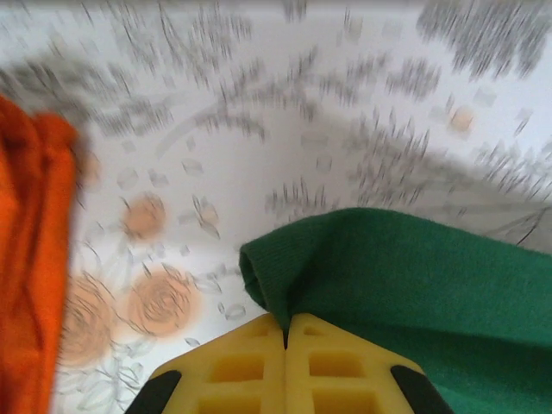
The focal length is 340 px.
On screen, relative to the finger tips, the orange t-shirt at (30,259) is higher.
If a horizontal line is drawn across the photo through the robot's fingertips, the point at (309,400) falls below it.
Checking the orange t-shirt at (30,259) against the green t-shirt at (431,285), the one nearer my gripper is the green t-shirt.
